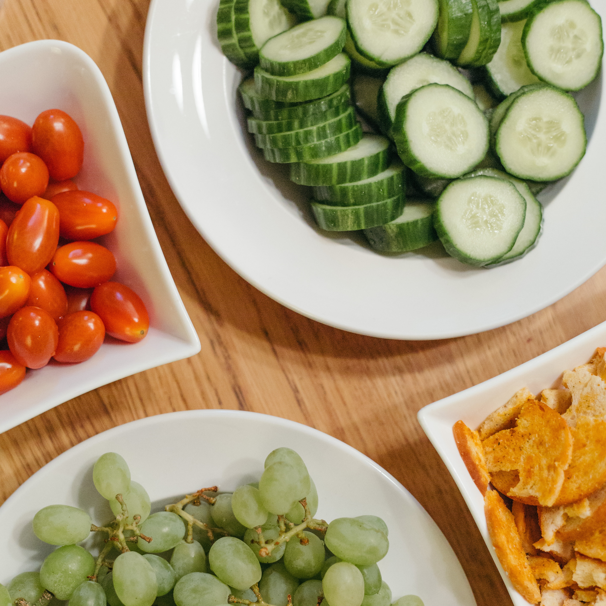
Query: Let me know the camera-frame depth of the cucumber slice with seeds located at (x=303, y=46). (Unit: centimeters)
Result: 34.8 centimeters.
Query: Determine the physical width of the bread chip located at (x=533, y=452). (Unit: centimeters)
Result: 4.2 centimeters.
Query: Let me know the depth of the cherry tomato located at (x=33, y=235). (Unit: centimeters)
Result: 32.6 centimeters.
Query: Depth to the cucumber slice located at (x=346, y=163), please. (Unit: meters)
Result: 0.352 meters.
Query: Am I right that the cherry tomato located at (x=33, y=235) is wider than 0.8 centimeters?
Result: Yes.
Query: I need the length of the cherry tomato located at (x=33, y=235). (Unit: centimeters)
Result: 2.8 centimeters.
